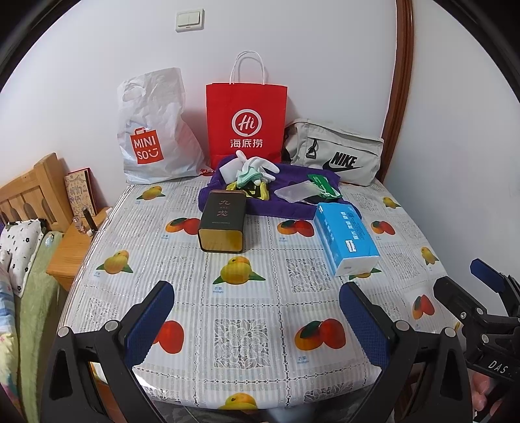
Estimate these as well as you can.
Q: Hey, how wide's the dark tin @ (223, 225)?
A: ~7.7 cm
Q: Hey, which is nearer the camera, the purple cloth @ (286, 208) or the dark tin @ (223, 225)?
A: the dark tin
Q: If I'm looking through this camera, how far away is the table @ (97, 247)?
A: ~34.4 cm
